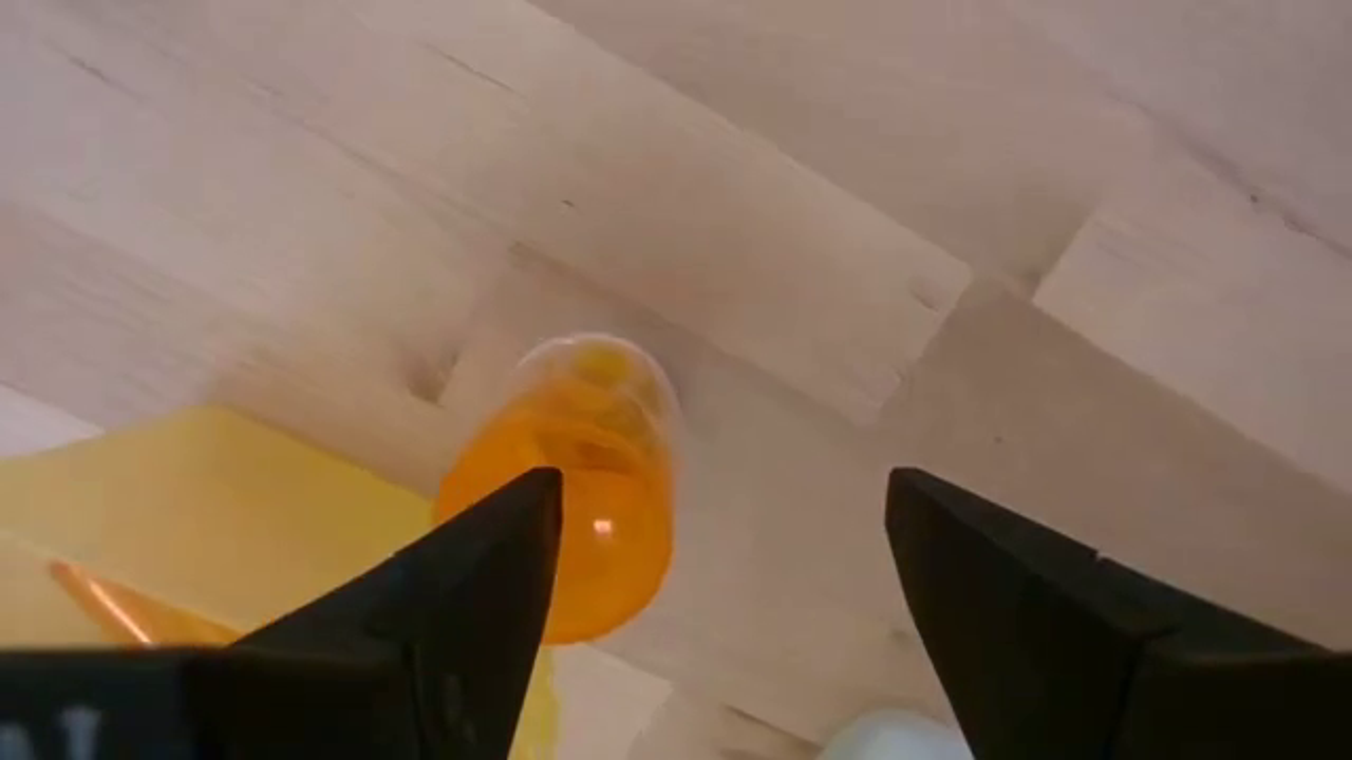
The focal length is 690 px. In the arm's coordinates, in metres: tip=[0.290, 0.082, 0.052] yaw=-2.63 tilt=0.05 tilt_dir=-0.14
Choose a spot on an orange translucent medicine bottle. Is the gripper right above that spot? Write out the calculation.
Orange translucent medicine bottle: at (575, 476)
Going straight down, the gripper lands at: (728, 371)
Error right in the picture: about -0.025 m
Error up in the picture: about 0.007 m (measured in the arm's xy plane; from this camera angle, the point appears below the landing spot)
Picture right, in the arm's axes = (cos(yaw), sin(yaw)) = (cos(-2.63), sin(-2.63)) = (-0.872, -0.490)
Picture up, in the arm's axes = (-sin(yaw), cos(yaw)) = (0.490, -0.872)
Move = error right * picture right + error up * picture up = -0.025 * (-0.872, -0.490) + 0.007 * (0.490, -0.872) = (0.025, 0.006) m
Goal = tip + move = (0.290, 0.082) + (0.025, 0.006) = (0.315, 0.088) m
Length of the move = sqrt(0.025^2 + 0.006^2) = 0.026 m
Lined up (within 0.02 m)? 0.026 >= 0.02, so no
